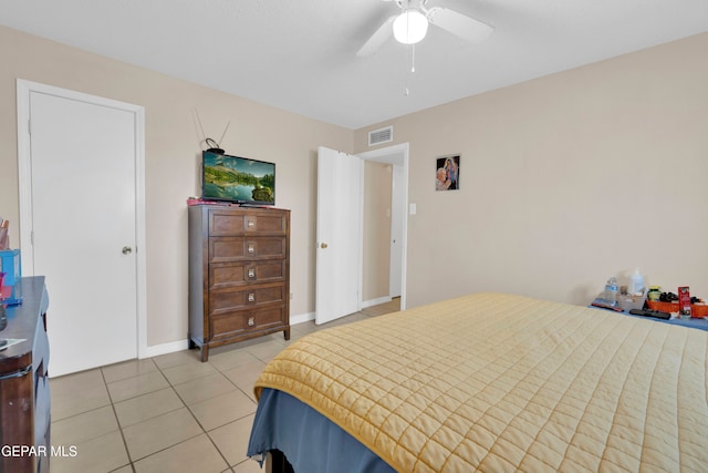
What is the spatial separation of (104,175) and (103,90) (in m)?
0.65

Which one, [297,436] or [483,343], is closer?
[297,436]

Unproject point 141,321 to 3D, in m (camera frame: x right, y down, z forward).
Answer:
(-1.81, 0.72, 2.63)

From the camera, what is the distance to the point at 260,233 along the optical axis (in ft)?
9.45

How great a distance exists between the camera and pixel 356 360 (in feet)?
3.48

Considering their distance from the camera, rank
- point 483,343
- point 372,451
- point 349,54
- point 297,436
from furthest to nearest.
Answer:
1. point 349,54
2. point 483,343
3. point 297,436
4. point 372,451

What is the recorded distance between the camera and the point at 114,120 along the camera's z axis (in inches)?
96.4

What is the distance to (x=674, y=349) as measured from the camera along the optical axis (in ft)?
4.03

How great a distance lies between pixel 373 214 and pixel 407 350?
11.0ft

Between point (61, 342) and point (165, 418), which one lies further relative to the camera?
point (61, 342)

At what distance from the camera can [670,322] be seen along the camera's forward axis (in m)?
1.78

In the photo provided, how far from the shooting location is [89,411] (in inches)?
75.1

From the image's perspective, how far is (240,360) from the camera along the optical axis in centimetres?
267

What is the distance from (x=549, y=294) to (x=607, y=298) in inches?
16.0

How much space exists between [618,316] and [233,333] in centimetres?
277

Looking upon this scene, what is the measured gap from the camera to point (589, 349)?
48.0 inches

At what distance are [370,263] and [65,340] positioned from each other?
127 inches

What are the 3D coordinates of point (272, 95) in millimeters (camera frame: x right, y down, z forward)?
(-803, -1388, 3053)

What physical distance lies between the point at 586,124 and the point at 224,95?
312 centimetres

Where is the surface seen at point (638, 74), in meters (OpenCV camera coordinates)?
(1.96, -1.11, 2.12)

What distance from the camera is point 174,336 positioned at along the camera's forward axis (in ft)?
9.21

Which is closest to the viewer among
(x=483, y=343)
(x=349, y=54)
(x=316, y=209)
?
(x=483, y=343)

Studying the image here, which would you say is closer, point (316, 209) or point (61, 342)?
point (61, 342)
